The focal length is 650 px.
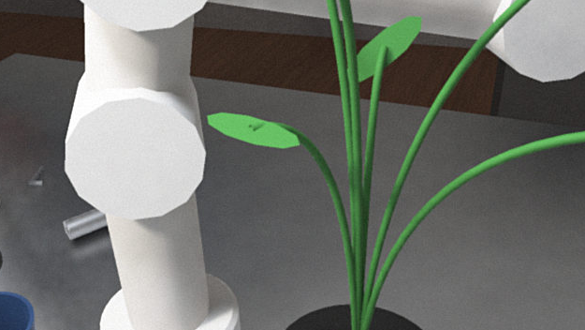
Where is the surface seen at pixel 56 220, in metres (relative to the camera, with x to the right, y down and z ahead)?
(-0.255, 0.060, 0.681)

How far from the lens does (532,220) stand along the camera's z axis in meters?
0.662

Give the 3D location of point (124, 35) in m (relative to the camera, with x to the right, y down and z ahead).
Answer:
(-0.095, -0.073, 0.362)

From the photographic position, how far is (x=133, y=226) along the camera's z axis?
1.403 ft

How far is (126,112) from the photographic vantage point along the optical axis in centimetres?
36.9

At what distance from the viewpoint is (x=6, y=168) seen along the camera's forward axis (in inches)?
30.77

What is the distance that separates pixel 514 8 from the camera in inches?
10.31

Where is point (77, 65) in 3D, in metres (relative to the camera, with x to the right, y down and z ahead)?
(-0.363, -0.168, 1.071)

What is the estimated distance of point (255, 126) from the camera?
0.882ft

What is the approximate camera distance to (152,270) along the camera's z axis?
446mm

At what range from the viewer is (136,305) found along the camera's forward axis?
18.45 inches

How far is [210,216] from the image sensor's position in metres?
0.682
